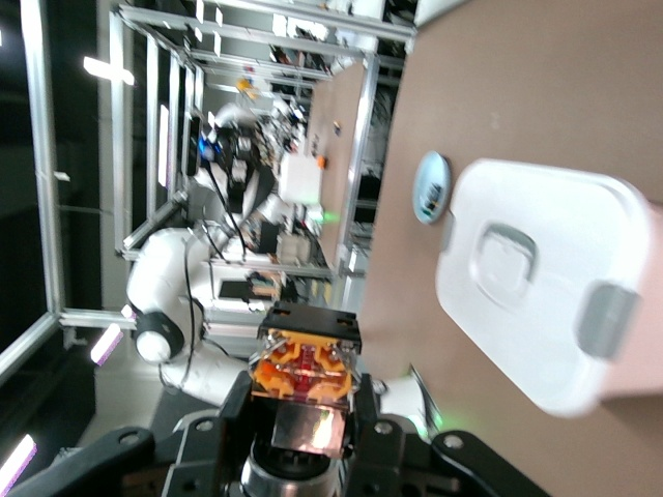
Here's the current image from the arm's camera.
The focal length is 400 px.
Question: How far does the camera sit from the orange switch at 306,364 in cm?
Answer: 13.9 centimeters.

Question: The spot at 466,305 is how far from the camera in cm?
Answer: 56.2 centimeters.

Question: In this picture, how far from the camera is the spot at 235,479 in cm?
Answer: 12.4 centimeters.

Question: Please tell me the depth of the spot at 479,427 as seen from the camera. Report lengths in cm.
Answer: 76.0 centimeters.

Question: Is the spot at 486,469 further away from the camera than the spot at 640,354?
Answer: Nope.

